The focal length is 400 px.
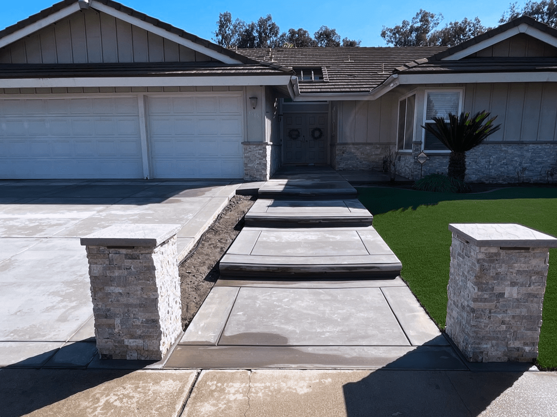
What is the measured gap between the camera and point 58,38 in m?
10.4

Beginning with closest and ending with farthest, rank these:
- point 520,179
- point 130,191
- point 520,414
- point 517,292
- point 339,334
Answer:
1. point 520,414
2. point 517,292
3. point 339,334
4. point 130,191
5. point 520,179

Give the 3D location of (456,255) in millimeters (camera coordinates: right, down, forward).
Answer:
(1341, 351, 3035)

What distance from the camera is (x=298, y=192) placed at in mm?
8131

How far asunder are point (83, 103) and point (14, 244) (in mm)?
6558

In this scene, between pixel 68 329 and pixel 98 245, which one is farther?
pixel 68 329

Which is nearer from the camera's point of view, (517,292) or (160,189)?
(517,292)

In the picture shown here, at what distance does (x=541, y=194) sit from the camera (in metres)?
8.79

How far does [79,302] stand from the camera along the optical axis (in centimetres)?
361

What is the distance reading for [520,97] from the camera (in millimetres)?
10357

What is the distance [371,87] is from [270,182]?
5482 millimetres

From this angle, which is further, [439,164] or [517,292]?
[439,164]

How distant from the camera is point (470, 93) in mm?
10315

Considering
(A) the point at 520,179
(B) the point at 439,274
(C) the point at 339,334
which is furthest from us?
(A) the point at 520,179

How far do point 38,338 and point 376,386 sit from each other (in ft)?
8.36

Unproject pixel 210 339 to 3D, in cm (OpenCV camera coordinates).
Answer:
(-54, 104, 314)

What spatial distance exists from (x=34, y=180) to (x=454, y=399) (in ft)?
38.4

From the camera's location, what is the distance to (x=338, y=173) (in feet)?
40.1

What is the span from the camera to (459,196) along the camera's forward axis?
27.6 feet

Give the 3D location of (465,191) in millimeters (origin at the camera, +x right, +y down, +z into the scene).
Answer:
(4179, -387, 9030)

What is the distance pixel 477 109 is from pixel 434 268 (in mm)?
7459

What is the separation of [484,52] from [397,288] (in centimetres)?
904

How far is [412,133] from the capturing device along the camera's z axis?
10.7 m
